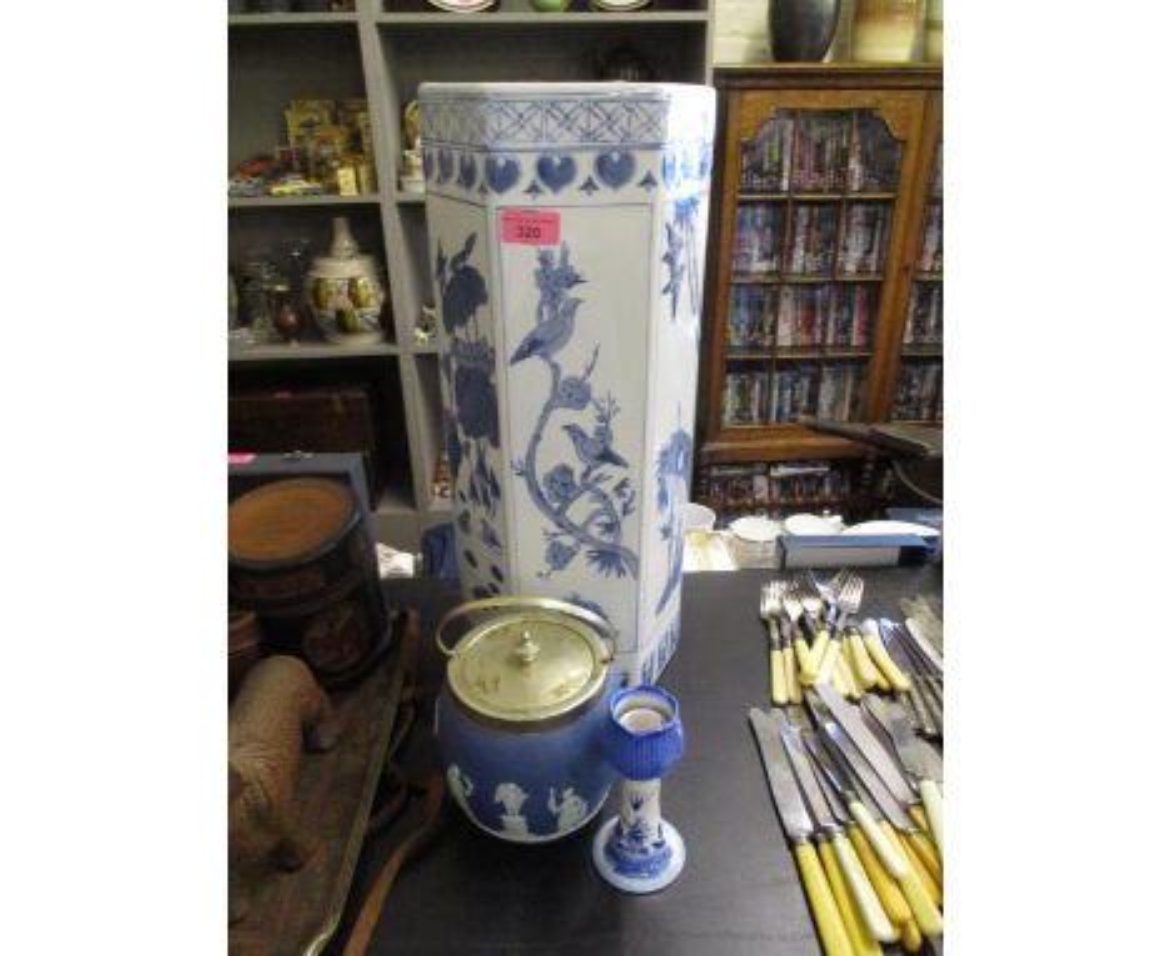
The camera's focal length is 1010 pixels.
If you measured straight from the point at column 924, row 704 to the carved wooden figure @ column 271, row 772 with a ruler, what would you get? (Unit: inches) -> roughly 18 in
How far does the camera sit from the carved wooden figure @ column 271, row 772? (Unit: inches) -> roughly 25 in
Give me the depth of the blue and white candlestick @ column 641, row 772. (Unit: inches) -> roughly 24 in
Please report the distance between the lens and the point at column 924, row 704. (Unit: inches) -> roughly 30 in
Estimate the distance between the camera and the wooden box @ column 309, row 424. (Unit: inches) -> roughly 67 in
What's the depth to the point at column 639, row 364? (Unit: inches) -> roughly 28 in
